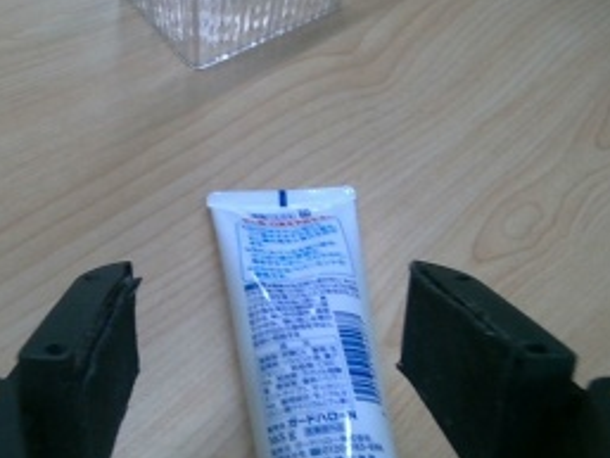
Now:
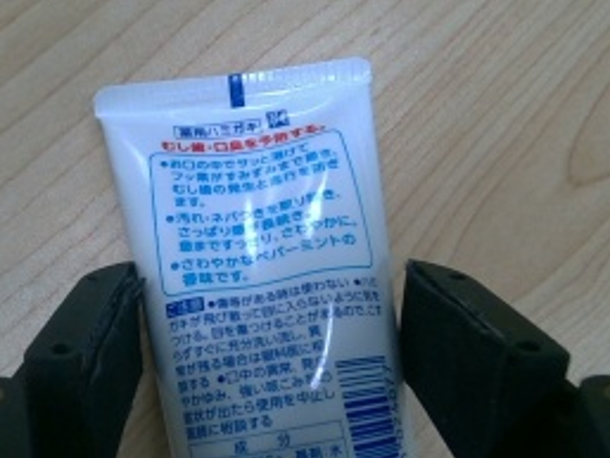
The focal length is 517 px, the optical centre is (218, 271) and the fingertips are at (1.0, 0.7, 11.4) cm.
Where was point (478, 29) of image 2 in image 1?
[416, 180]
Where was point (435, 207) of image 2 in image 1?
[394, 267]
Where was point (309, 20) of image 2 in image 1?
[322, 171]
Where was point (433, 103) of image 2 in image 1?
[391, 215]
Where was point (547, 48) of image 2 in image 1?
[456, 191]
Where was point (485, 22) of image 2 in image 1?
[419, 177]
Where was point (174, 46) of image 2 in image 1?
[249, 179]
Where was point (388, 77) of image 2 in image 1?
[365, 200]
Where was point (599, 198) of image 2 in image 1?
[494, 269]
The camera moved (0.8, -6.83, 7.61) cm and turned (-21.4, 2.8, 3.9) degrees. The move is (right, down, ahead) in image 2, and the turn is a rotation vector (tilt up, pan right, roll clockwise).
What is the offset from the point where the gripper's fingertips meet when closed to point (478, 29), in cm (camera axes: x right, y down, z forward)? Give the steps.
Same point in image 1: (416, 180)
Lens distortion: small
Without the rotation = (416, 180) rotated by (21.4, -2.8, -3.9) degrees = (401, -56)
Parallax in y = -56 - 29 = -85 px
Pixels from centre = -56 - 271 = -327 px
Depth = (focal length × move down - pixels from centre × move ahead) / parallax = (517 × (-6.83) - (-327) × 7.61) / (-85) = (-3531.11 - (-2488.47)) / (-85) = -1042.64 / (-85) = 12.3 cm
Right of the camera = (x - centre x) × depth / focal length = (478 - 218) × 12.3 / 517 = 6.2 cm
Down from the camera = (y - centre y) × depth / focal length = (29 - 271) × 12.3 / 517 = -5.8 cm
Offset = (right, down, depth) - fingertips = (6.2, -5.8, 12.3) - (1.0, 0.7, 11.4) = (5.2, -6.5, 0.9) cm
Would closing now pinch that exact spot? no
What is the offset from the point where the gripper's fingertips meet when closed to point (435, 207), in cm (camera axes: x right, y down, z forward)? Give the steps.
Same point in image 1: (394, 267)
Lens distortion: small
Without the rotation = (394, 267) rotated by (21.4, -2.8, -3.9) degrees = (371, 53)
Parallax in y = 53 - 207 = -154 px
Pixels from centre = 53 - 271 = -218 px
Depth = (focal length × move down - pixels from centre × move ahead) / parallax = (517 × (-6.83) - (-218) × 7.61) / (-154) = (-3531.11 - (-1658.98)) / (-154) = -1872.13 / (-154) = 12.2 cm
Right of the camera = (x - centre x) × depth / focal length = (435 - 218) × 12.2 / 517 = 5.1 cm
Down from the camera = (y - centre y) × depth / focal length = (207 - 271) × 12.2 / 517 = -1.5 cm
Offset = (right, down, depth) - fingertips = (5.1, -1.5, 12.2) - (1.0, 0.7, 11.4) = (4.1, -2.2, 0.8) cm
Would closing now pinch that exact spot? no
